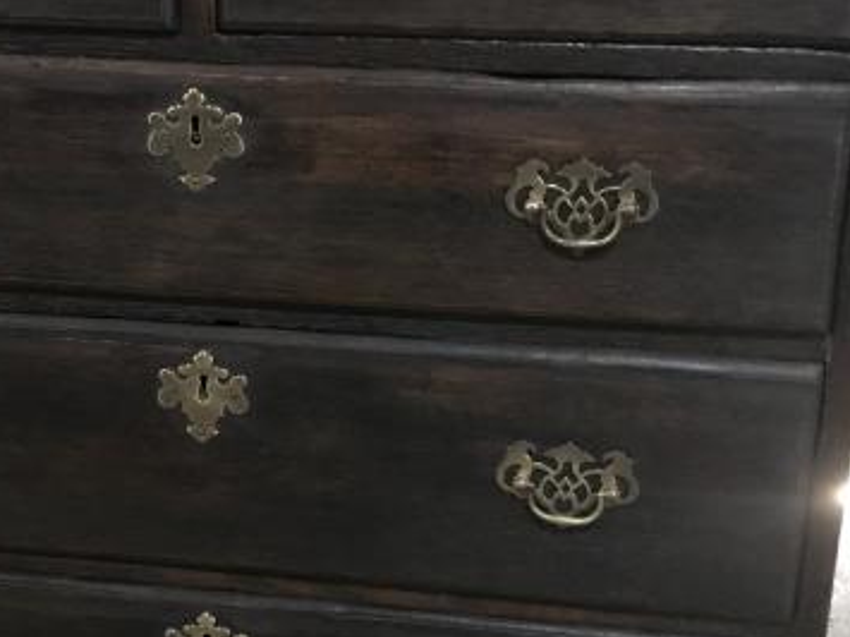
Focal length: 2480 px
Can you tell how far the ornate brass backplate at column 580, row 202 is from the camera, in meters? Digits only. 1.687
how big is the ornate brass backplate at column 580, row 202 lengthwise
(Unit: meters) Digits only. 0.106
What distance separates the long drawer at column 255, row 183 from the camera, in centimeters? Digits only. 172.6
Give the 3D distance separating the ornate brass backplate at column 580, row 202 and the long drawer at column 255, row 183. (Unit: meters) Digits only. 0.226
